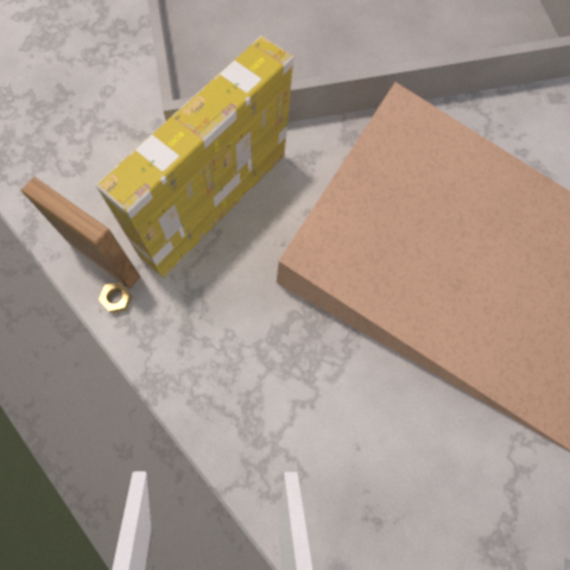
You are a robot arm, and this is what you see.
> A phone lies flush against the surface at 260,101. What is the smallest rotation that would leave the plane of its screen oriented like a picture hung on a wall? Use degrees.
Approx. 0 deg.
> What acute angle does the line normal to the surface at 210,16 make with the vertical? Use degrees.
Approx. 0 deg.
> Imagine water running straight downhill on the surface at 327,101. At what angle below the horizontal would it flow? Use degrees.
Approx. 90 deg.
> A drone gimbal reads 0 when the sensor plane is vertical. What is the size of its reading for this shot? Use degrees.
Approx. 70 deg.
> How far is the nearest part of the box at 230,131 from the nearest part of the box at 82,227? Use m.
Approx. 0.008 meters.
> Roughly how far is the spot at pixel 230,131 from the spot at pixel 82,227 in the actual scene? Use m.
Approx. 0.088 meters.
